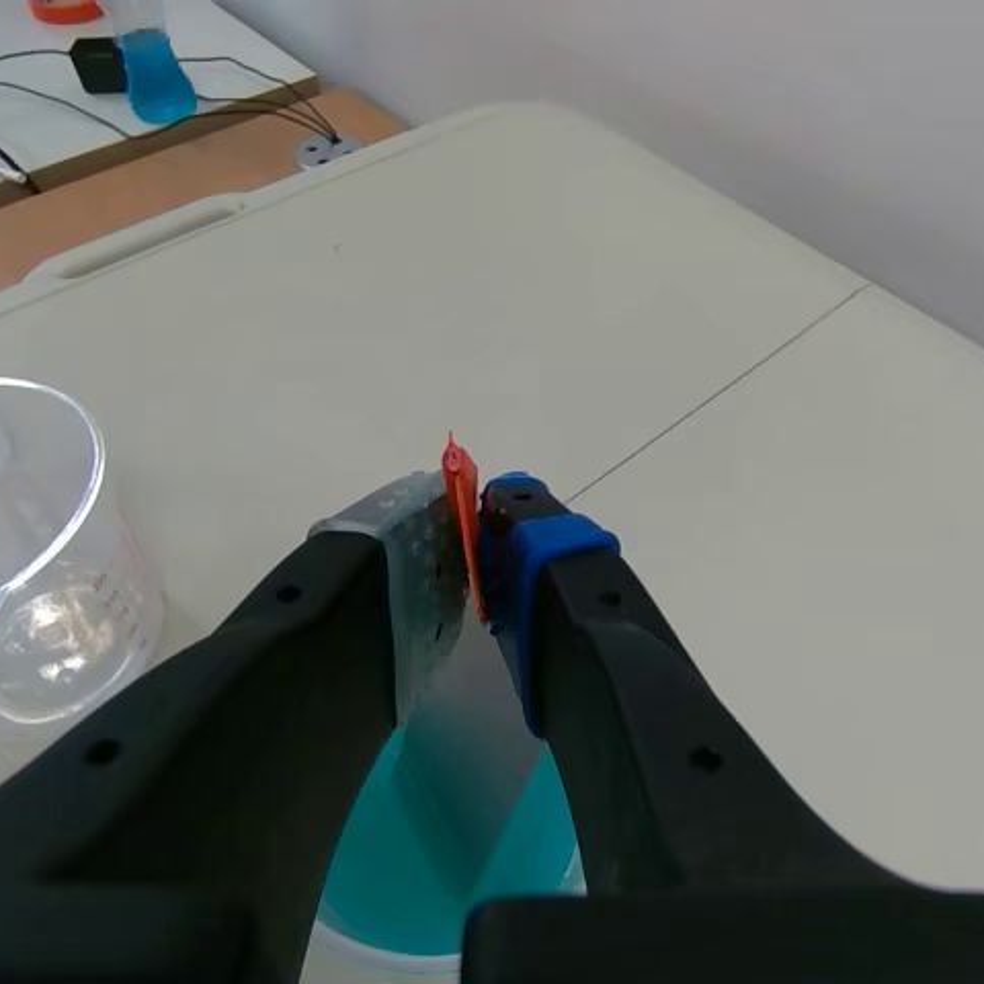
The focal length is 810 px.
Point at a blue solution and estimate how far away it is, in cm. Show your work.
Location: (162, 97)
Edges: (129, 85), (179, 68)
Size in the image = sqrt((179 - 129)^2 + (85 - 68)^2) = 53 px
True size: about 5.5 cm
Distance from the camera = focal length * true size / size in the image = 810 * 5.5 / 53 = 84.1 cm
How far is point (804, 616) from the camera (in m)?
0.298
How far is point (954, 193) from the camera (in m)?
0.497
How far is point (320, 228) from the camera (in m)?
0.424
